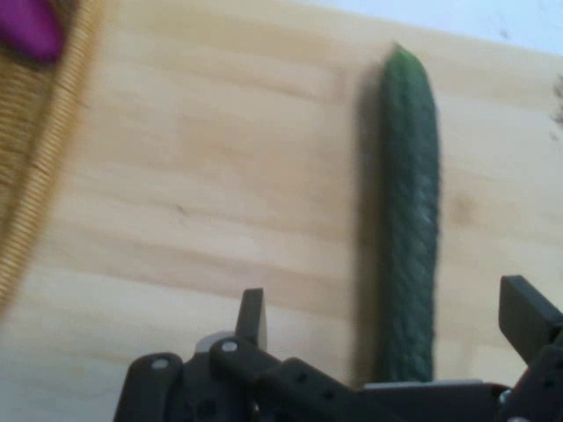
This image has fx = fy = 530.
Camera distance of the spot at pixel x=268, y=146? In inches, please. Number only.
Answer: 13.3
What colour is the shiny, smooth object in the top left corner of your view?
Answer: Purple.
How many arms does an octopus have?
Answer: An octopus has eight arms.
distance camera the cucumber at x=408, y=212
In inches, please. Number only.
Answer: 12.0
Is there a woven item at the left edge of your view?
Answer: Yes, there is.
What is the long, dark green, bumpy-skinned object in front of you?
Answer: It is a cucumber.
